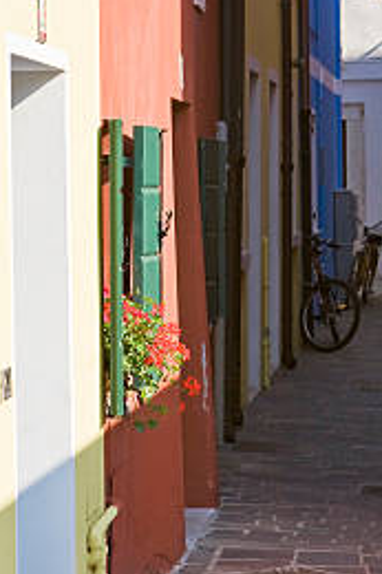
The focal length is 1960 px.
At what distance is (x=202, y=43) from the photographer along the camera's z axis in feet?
41.3

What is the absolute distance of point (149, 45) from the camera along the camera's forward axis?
31.2 ft

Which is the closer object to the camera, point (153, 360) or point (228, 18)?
point (153, 360)

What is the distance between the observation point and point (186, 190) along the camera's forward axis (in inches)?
443

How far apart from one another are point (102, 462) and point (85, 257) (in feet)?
2.81

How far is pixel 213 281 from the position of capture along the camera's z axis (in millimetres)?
11921

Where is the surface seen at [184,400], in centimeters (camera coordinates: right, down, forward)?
(-4, 66, 1146)

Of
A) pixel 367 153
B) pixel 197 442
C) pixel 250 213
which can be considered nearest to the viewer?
pixel 197 442

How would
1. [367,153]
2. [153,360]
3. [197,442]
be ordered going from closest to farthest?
[153,360] → [197,442] → [367,153]

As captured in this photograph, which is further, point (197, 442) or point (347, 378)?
point (347, 378)

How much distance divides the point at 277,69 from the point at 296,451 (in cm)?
602

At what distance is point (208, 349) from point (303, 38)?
9.19 metres

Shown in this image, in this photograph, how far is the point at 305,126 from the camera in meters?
20.6

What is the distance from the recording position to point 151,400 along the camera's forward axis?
9254 millimetres

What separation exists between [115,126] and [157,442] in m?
2.49

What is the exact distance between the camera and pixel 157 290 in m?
8.95

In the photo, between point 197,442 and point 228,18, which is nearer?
point 197,442

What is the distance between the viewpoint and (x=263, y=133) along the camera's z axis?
17807 millimetres

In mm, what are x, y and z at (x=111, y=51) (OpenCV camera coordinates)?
(-338, -1000, 8296)

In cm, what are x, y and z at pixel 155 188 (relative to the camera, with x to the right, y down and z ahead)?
(-16, -44, 871)

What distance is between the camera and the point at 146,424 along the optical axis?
352 inches

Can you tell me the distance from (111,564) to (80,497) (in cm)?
128

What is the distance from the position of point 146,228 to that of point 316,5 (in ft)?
52.2
